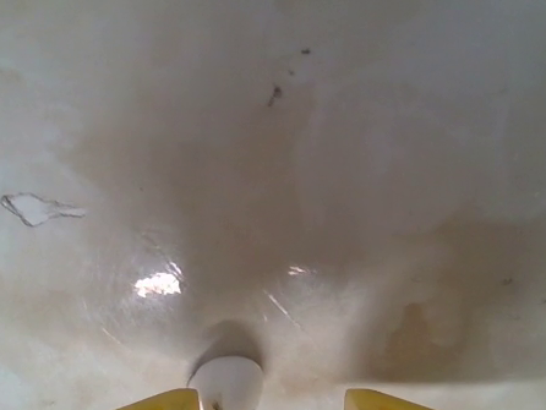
Quick one: depth of the whitish earbud at (229,387)? 9.3cm
Tell me the distance from the viewpoint to the spot at (185,353). 10.2cm
what depth is the spot at (385,320) at 9.1cm
Depth estimate for the spot at (534,198), please. 7.7cm
How far back from the lens is the spot at (460,129)? 7.4cm
I'm checking: the spot at (279,405) further than 8cm from the camera? Yes
Measure how far the spot at (385,320) and the whitish earbud at (229,387) are from each other. 3.3cm
I'm checking: the spot at (202,52) further than 20cm from the camera? No
